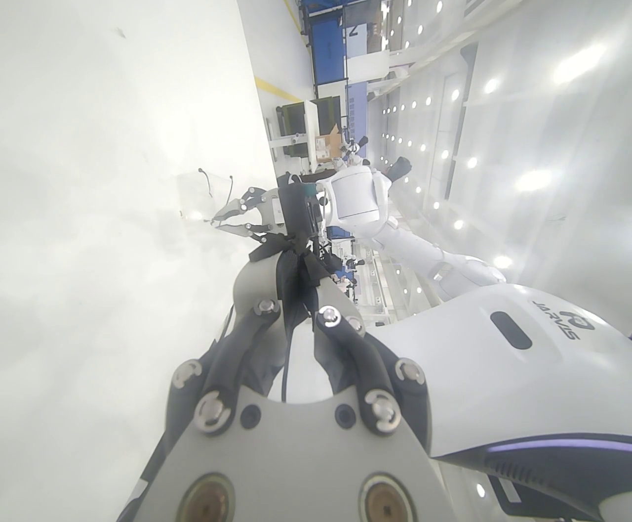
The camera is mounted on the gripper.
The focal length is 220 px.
Operator: What is the distance between point x=470, y=87 and point x=160, y=402, measured point to point in m? Format: JSON
Robot: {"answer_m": 6.11}
Operator: how far past point x=72, y=410 is point x=470, y=87, depth-wise
[m] Format: JSON
Robot: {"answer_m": 3.94}
Operator: Is point x=535, y=170 nearer the camera than point x=326, y=68 is? Format: JSON
Robot: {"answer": true}
